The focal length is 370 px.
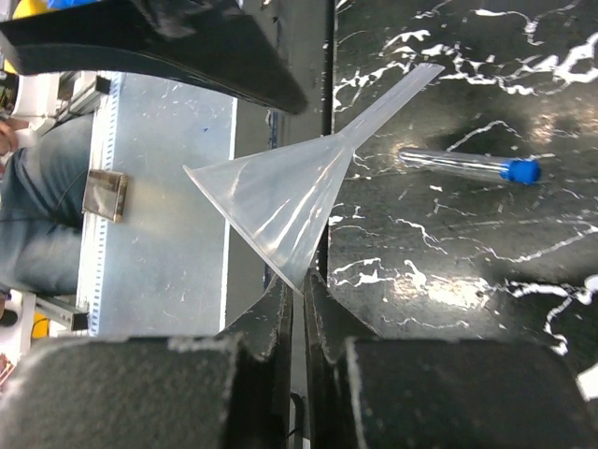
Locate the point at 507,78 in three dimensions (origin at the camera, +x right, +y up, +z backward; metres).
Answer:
(0.127, 0.093, -0.224)

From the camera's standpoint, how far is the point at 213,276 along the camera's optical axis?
400 mm

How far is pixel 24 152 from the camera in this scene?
0.850m

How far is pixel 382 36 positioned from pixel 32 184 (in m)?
0.890

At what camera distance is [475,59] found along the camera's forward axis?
238mm

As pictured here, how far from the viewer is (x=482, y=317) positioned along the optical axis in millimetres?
221

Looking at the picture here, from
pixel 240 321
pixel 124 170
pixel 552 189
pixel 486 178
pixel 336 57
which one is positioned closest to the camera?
pixel 240 321

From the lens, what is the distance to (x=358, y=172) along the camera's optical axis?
0.292m

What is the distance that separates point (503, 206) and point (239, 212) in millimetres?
176

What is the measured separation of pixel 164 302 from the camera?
46.4 centimetres

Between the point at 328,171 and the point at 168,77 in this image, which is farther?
the point at 168,77

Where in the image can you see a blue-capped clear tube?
(467,165)

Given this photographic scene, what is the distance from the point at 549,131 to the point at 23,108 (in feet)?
3.156

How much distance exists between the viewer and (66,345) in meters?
0.034

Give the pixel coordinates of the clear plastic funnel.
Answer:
(280,201)

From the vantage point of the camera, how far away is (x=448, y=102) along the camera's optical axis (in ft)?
0.814

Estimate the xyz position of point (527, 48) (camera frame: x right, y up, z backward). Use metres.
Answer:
(0.136, 0.109, -0.218)

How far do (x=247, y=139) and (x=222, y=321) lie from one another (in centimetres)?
19.1

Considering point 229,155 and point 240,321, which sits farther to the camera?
point 229,155
